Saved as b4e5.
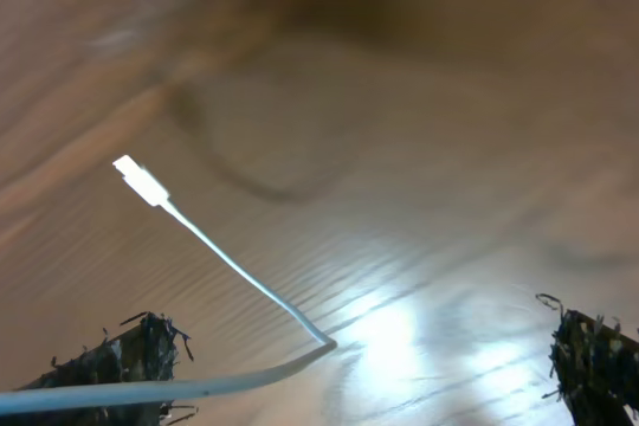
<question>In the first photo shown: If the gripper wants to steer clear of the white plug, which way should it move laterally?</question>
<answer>Right.</answer>
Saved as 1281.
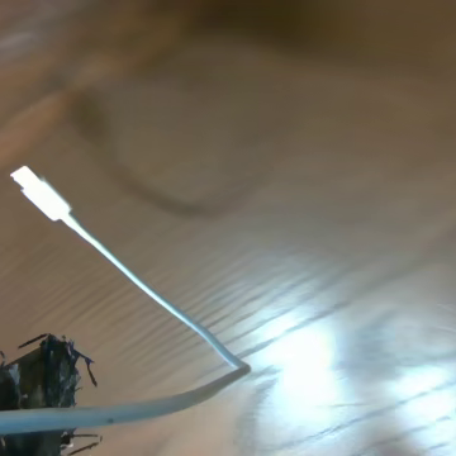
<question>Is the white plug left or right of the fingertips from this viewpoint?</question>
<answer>Left.</answer>
